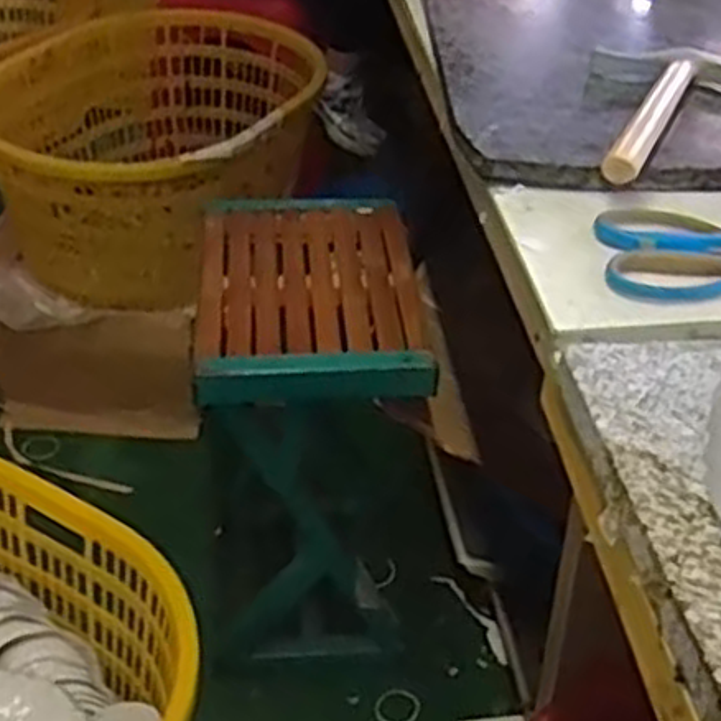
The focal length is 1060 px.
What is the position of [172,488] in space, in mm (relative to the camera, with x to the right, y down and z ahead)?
(-281, 190, 1587)

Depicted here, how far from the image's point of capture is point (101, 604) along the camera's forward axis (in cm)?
121.9

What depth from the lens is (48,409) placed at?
1.757 metres

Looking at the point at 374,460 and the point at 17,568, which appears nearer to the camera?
the point at 17,568

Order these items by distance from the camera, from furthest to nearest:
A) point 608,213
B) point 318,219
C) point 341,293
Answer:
point 318,219 > point 341,293 > point 608,213

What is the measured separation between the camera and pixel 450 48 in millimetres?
982

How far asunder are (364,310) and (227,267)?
0.539 feet

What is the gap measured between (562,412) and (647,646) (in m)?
0.160

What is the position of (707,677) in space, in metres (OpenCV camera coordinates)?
(0.140, 0.128, 0.425)

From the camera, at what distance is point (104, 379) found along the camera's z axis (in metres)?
1.708

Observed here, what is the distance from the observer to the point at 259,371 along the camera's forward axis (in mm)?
1028

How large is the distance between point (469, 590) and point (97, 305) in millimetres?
704

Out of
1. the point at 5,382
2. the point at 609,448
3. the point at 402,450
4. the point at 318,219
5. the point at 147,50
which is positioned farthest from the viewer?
the point at 147,50

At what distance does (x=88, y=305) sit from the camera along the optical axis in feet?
5.326

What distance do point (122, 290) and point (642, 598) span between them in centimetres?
126.4

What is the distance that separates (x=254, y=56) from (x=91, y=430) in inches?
28.90

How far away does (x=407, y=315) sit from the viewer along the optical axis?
3.667 feet

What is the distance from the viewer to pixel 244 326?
108.2 cm

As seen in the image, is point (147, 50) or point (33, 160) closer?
point (33, 160)

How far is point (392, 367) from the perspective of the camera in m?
1.033

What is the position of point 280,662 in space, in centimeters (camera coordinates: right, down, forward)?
(-9.9, 37.5, 131.7)

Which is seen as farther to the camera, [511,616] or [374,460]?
[374,460]

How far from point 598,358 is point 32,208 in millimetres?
1388
